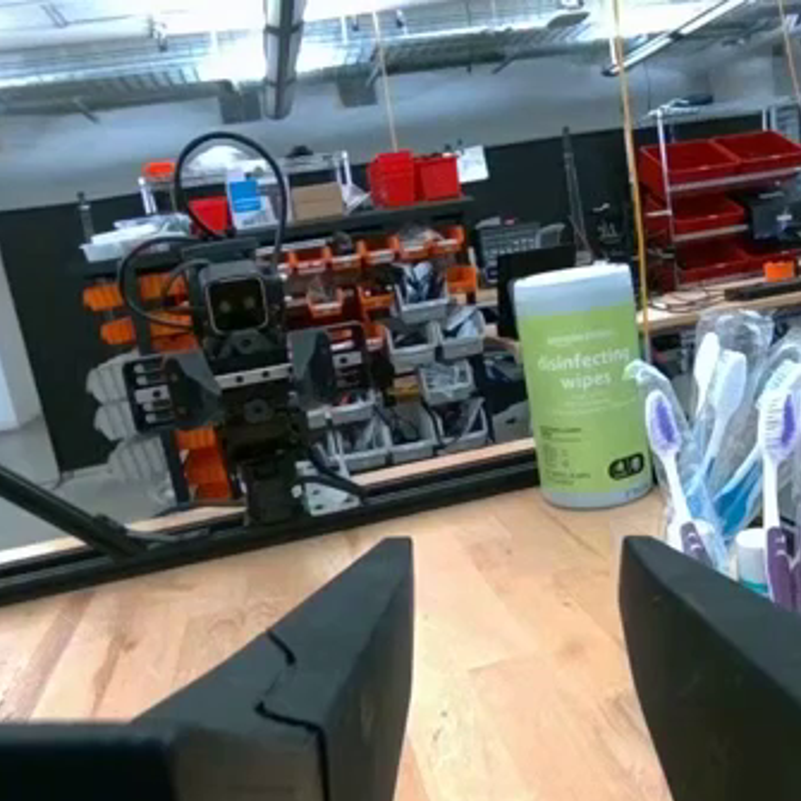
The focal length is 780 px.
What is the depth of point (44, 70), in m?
4.582
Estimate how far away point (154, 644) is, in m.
0.585
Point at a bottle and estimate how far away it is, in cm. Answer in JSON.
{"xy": [572, 302], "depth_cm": 66.9}
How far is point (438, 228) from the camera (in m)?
2.385
